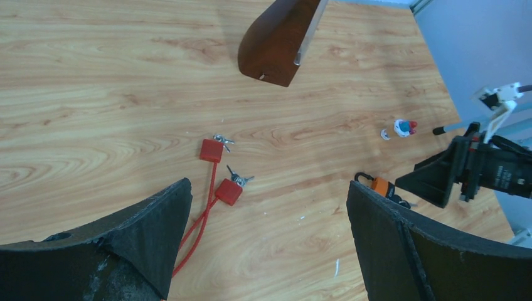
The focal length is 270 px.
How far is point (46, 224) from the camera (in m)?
0.336
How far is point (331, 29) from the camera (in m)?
0.660
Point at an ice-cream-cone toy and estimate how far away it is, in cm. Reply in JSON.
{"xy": [401, 130], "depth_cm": 56.9}
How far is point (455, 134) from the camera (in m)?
0.725
